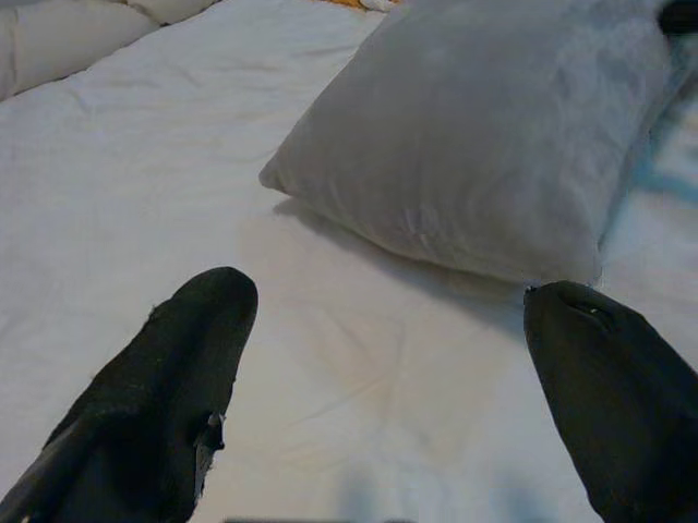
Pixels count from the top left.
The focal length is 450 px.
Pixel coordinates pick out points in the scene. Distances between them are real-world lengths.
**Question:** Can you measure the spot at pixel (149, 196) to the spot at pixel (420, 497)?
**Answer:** 408mm

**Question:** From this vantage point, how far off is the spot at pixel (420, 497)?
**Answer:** 228mm

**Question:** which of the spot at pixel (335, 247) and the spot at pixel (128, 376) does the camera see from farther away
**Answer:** the spot at pixel (335, 247)

